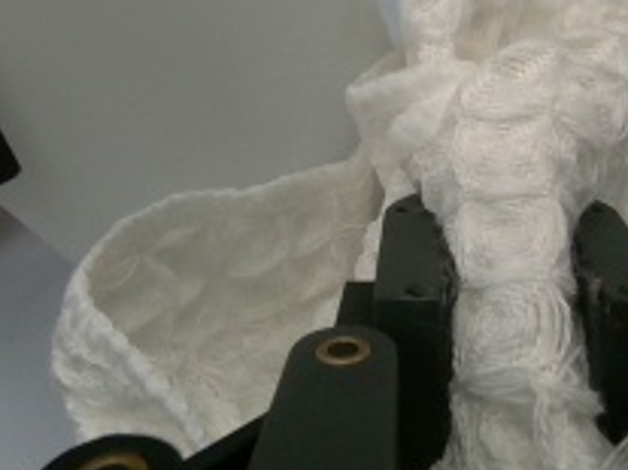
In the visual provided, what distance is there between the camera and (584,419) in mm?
71

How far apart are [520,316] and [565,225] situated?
0.015m

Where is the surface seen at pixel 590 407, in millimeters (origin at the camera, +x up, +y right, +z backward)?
(-20, 31, -72)

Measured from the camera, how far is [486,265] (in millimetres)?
81

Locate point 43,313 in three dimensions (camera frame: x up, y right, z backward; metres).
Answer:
(-0.023, -0.077, -0.212)

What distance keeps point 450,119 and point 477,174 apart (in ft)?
0.043

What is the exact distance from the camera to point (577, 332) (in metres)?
0.077

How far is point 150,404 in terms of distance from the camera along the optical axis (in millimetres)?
104

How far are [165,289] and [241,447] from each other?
5.1 centimetres

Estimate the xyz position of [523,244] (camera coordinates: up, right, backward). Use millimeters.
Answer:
(-1, 27, -81)

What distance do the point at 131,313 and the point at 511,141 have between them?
0.066 meters

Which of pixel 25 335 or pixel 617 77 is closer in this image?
pixel 617 77

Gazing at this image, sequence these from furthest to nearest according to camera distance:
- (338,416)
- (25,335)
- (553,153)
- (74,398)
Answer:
(25,335), (74,398), (553,153), (338,416)

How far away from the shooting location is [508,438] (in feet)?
0.236

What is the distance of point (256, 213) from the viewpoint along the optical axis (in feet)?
0.399

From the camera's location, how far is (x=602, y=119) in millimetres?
88

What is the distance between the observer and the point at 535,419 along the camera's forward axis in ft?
0.232

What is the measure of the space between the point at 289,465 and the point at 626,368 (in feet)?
0.133

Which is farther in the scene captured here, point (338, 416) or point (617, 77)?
point (617, 77)

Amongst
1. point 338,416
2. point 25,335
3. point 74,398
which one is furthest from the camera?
point 25,335

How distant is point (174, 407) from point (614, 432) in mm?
62

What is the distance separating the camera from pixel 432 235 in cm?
9.0

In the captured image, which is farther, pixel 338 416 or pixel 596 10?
pixel 596 10
